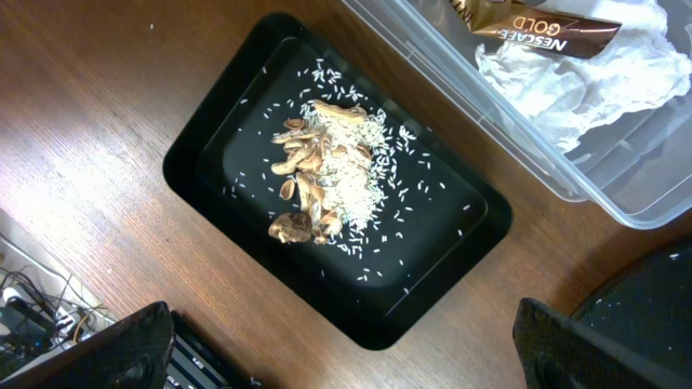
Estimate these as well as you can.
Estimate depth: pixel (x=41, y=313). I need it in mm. 1401 mm.
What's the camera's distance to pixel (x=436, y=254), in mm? 342 mm.
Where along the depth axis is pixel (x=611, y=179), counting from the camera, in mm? 305 mm.
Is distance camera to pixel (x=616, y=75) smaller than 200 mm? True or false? False.
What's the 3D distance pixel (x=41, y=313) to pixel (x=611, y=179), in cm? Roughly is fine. 189 cm.
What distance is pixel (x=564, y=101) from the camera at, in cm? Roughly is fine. 29 cm.
